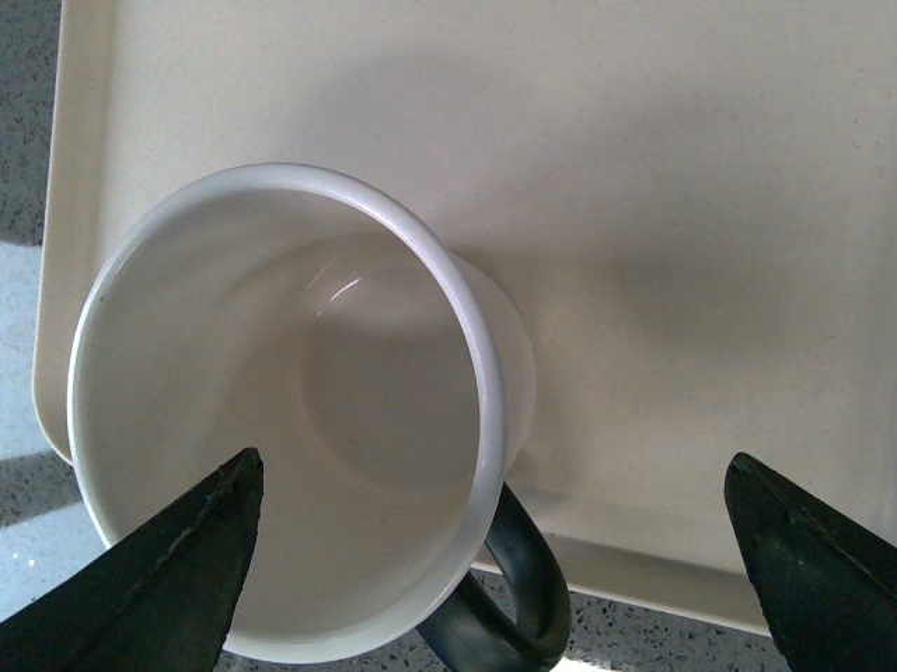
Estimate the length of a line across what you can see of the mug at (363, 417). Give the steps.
Physical span ≈ 12.1 cm
Endpoints: (67, 417), (530, 417)
Apparent span = 530 - 67 = 463 px
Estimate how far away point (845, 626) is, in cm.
7.3
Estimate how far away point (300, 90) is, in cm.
20.3
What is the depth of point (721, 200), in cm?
16.5
